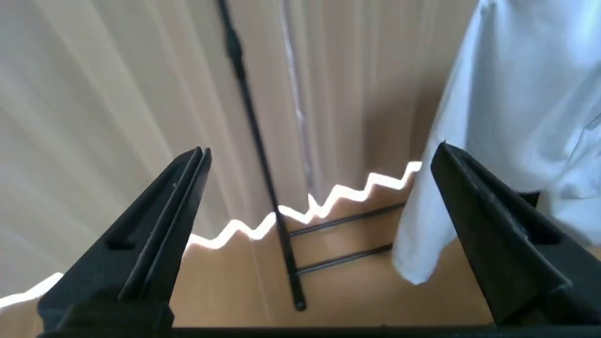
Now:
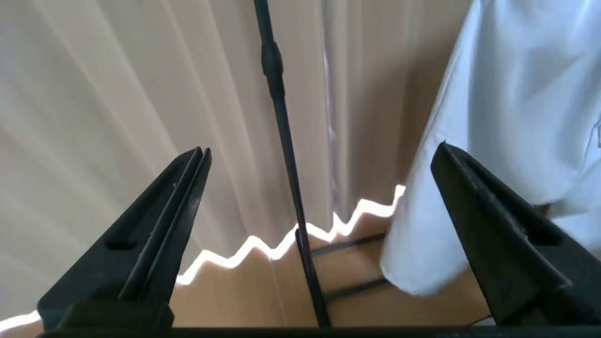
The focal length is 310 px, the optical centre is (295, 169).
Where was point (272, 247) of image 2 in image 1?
[253, 229]
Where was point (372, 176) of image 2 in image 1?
[343, 160]
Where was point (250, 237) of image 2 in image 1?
[232, 220]
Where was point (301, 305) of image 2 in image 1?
[279, 281]
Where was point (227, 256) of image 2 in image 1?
[211, 238]
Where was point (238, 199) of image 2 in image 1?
[219, 182]
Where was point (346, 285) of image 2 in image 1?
[321, 263]
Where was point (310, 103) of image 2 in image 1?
[279, 90]
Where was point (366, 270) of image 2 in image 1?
[340, 249]
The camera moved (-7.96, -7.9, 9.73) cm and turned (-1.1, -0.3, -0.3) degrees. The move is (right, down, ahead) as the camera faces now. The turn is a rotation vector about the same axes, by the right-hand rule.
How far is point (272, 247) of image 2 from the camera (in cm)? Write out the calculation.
Same point in image 1: (253, 229)
Lens distortion: small
Without the rotation = (253, 229) rotated by (1.1, 0.3, 0.3) degrees = (254, 223)
Disparity in y = 223 − 247 = -24 px
Pixels from centre = 223 − 169 = 54 px
Depth = (focal length × move down − pixels from centre × move ahead) ÷ disparity = (310 × (-7.9) − 54 × 9.73) ÷ (-24) = (-2449 − 525.42) ÷ (-24) = -2974.42 ÷ (-24) = 123.9 cm
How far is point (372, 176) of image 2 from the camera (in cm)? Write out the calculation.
Same point in image 1: (343, 160)
Lens distortion: small
Without the rotation = (343, 160) rotated by (1.1, 0.3, 0.3) degrees = (345, 154)
Disparity in x = 345 − 372 = -27 px
Pixels from centre = 345 − 295 = 50 px
Depth = (focal length × move right − pixels from centre × move ahead) ÷ disparity = (310 × (-7.96) − 50 × 9.73) ÷ (-27) = (-2467.6 − 486.5) ÷ (-27) = -2954.1 ÷ (-27) = 109.4 cm
